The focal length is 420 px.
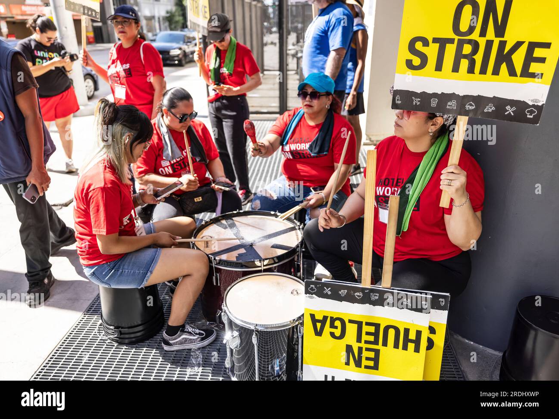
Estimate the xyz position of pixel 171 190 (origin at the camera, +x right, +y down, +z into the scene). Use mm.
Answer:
(-773, -134, 2971)

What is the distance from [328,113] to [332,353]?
1.92m

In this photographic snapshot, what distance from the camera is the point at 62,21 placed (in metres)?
6.96

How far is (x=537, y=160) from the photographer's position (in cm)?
212

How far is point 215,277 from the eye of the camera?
97.3 inches

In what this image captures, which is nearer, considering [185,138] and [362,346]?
[362,346]

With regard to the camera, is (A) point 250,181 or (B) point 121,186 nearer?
(B) point 121,186

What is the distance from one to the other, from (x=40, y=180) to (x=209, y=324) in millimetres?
1551

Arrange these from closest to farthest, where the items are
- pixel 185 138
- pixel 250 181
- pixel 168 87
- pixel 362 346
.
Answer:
pixel 362 346 → pixel 185 138 → pixel 250 181 → pixel 168 87

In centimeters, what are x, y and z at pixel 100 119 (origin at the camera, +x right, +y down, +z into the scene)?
(-99, -50, 232)

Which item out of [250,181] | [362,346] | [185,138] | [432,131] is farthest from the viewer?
[250,181]

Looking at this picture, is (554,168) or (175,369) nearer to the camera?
(554,168)

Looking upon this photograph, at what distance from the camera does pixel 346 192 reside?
3.32m

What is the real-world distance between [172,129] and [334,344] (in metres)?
2.13

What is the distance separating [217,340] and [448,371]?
4.64 feet

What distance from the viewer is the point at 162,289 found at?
129 inches

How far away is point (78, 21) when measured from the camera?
79.3 ft

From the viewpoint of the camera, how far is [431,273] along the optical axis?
2239 mm

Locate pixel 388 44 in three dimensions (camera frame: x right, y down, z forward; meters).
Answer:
(1.51, -2.28, 5.75)

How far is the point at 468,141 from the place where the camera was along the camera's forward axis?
245 centimetres

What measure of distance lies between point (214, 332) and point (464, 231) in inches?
64.1

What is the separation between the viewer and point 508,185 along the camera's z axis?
7.37ft

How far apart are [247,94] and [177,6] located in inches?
1306
